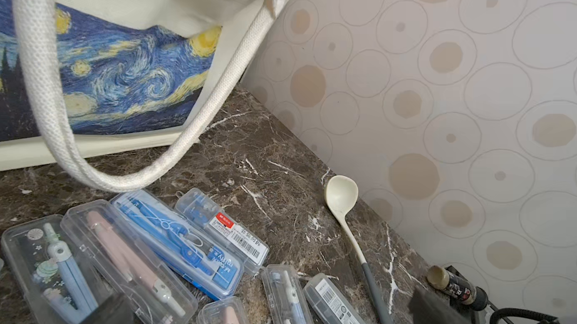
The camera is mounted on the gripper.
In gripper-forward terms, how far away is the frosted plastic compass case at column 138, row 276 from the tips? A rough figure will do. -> 11cm
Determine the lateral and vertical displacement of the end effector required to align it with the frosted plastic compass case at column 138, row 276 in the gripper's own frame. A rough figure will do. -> 12cm left and 12cm down
